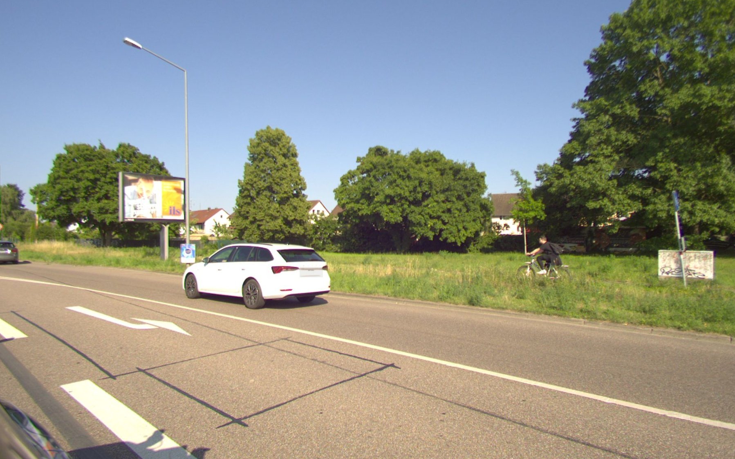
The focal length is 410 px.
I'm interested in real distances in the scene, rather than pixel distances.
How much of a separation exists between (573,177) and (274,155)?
1249 inches

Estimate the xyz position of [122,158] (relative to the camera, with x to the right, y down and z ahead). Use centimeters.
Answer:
(-3308, -931, 5460)

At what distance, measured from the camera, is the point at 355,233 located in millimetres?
48715

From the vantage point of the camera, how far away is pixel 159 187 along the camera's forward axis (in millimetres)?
24895

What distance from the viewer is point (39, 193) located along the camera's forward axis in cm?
5310

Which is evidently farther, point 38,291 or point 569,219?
point 569,219

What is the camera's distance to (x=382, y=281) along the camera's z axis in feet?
40.8

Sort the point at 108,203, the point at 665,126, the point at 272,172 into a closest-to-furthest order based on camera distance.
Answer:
the point at 665,126 → the point at 272,172 → the point at 108,203

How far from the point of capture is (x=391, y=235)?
1723 inches

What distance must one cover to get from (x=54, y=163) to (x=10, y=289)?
1990 inches

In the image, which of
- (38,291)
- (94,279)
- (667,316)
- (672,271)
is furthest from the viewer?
(94,279)

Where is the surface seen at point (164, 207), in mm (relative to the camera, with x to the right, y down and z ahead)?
(-12618, -1330, 25100)

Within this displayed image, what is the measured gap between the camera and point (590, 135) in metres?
32.3

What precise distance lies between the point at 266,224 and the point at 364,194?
1184cm

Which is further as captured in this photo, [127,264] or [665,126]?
[665,126]

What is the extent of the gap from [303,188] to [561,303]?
1723 inches

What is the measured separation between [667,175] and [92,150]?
62.7m

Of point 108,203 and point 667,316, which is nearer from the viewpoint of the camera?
point 667,316

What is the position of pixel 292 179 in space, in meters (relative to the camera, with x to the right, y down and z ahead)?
(-8.90, -5.73, 47.94)

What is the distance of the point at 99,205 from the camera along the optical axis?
60.1 metres

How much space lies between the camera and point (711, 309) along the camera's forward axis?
7609mm

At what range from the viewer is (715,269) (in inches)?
521

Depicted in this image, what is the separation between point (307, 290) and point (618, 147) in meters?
33.4
